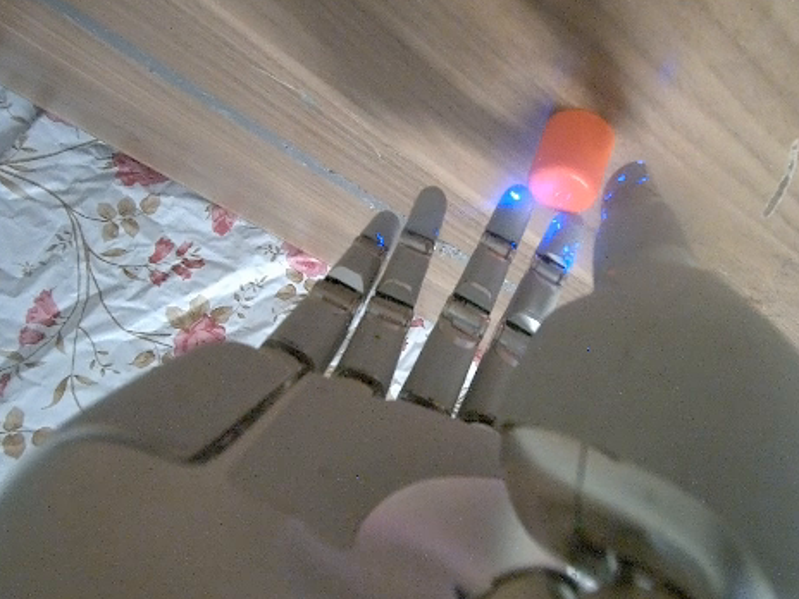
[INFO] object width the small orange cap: 23 mm.
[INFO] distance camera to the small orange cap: 126 mm.
